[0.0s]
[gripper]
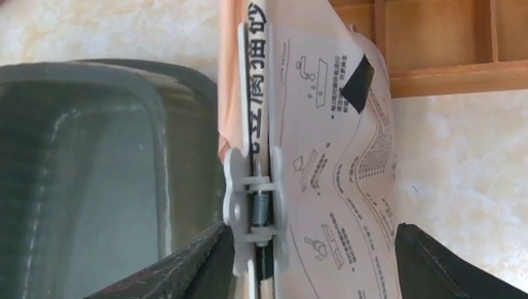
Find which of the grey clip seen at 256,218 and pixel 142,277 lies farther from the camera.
grey clip seen at 256,218
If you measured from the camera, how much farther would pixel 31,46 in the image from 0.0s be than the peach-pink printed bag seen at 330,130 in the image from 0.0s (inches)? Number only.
11.8
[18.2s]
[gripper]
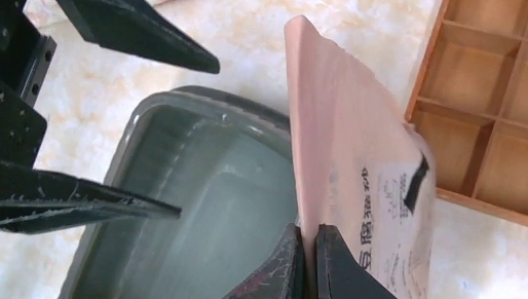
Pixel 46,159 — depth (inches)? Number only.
25.7
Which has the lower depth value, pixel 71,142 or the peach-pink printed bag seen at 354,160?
peach-pink printed bag seen at 354,160
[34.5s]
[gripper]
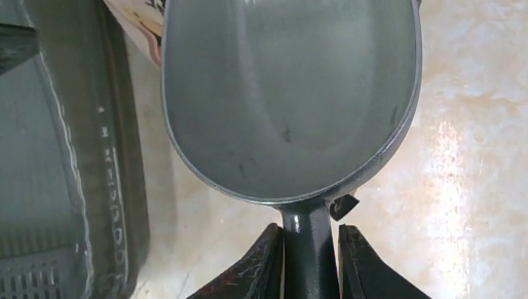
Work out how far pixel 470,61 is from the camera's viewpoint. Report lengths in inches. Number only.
14.5
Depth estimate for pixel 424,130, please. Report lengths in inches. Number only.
14.9
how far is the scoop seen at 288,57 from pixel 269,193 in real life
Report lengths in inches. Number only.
2.2
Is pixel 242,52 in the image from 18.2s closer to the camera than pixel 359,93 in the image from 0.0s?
no
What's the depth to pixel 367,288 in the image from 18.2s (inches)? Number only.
3.4
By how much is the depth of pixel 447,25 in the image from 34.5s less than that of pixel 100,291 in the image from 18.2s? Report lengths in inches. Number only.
7.0
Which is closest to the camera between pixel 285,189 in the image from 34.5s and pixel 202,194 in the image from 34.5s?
pixel 285,189 in the image from 34.5s
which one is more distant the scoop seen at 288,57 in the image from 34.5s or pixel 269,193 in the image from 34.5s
scoop seen at 288,57 in the image from 34.5s
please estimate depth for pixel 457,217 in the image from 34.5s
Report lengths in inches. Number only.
14.8
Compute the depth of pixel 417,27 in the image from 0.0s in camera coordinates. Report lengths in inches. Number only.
14.5
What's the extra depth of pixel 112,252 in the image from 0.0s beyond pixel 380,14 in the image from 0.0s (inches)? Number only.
3.6
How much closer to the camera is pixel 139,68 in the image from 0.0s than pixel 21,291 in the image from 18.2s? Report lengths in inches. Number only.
10.5
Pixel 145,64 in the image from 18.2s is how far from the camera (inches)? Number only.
24.5
